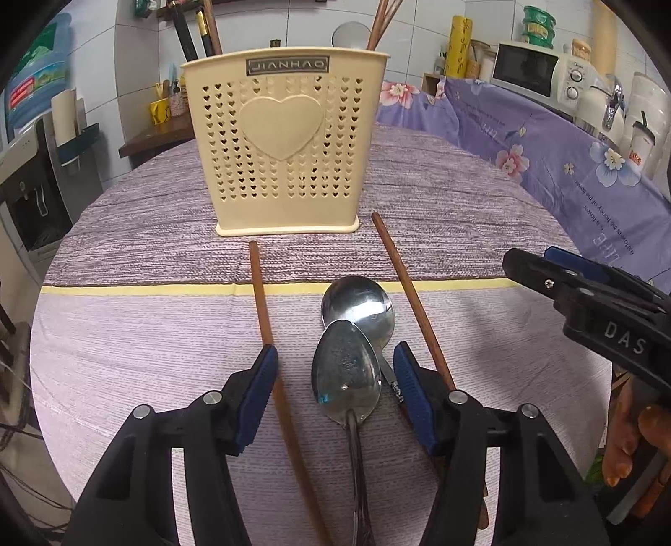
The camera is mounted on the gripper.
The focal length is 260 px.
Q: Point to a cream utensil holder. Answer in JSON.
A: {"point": [285, 146]}
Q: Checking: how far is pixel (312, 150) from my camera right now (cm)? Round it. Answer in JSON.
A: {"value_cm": 17}
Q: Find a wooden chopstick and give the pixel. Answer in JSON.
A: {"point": [262, 297]}
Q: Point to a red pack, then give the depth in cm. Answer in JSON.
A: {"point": null, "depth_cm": null}
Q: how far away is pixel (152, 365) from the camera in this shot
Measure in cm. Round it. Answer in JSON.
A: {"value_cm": 13}
